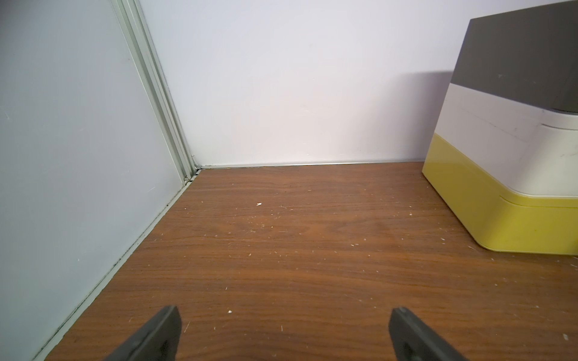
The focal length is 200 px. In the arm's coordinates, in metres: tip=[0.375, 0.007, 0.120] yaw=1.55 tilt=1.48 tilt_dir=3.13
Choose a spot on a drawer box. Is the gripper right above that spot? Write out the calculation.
Drawer box: pixel (488, 134)
Where the gripper would land: below the picture
Offset right in the picture ≈ 0.232 m
Offset up in the picture ≈ 0.183 m
Picture right, in the arm's axes = (cos(yaw), sin(yaw)) = (cos(1.55), sin(1.55)) = (0.021, 1.000)
Picture up, in the arm's axes = (-sin(yaw), cos(yaw)) = (-1.000, 0.021)
Move = offset right · picture right + offset up · picture up = 0.232 · (0.021, 1.000) + 0.183 · (-1.000, 0.021) = (-0.178, 0.236) m
Target = tip + move = (0.375, 0.007) + (-0.178, 0.236) = (0.197, 0.243) m
Distance to move = √((-0.178)² + 0.236²) = 0.296 m
Lined up (within 0.02 m)? 0.296 ≥ 0.02, so no
